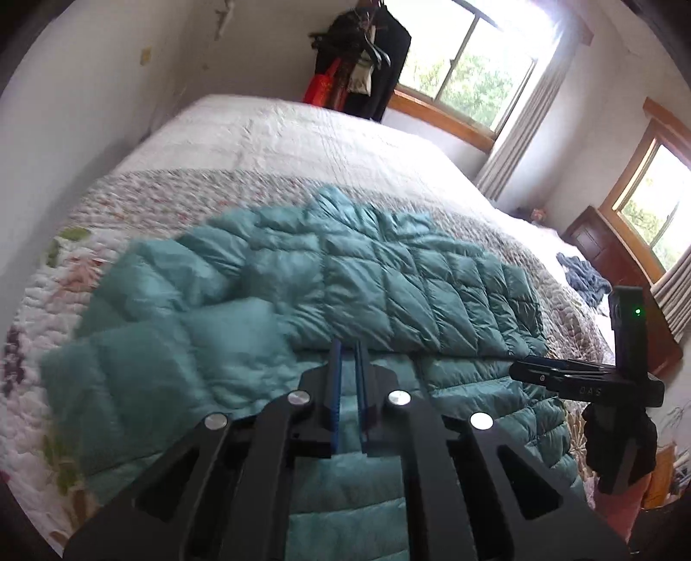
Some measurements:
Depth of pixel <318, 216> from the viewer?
12.2 inches
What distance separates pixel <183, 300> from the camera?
7.2 inches
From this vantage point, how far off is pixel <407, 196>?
20.8 inches
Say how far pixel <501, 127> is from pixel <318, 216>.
90.6 inches
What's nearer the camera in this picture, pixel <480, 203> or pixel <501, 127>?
pixel <480, 203>
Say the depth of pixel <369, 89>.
46.4 inches
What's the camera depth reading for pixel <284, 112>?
27.8 inches
